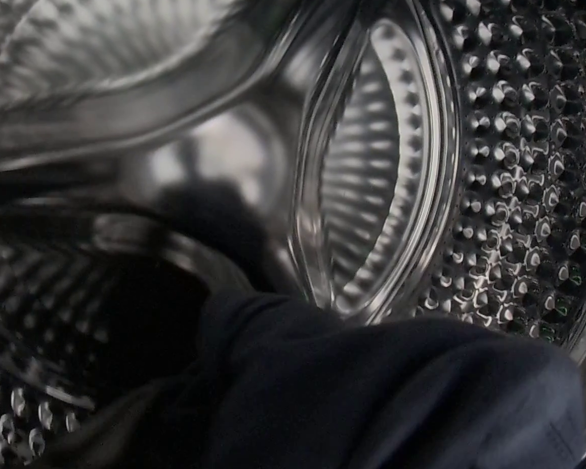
The point at [35, 372] lies at roughly 5.8 in from the camera.
The image puts the drum located at [173, 66] at a depth of 5.1 in.
From the viewpoint of this photo, the point at [178, 65] is 5.1 in away.
The image puts the point at [462, 198] at a depth of 10.6 in.
The camera is separated from the point at [369, 273] by 11.0 in.
The drum located at [173, 66] and the point at [365, 276] sit about 9.9 in from each other.
The point at [331, 282] and the point at [369, 273] sit about 2.2 in from each other.
Behind the point at [260, 50], at a greater camera distance, sits the point at [331, 282], by 4.0 in.
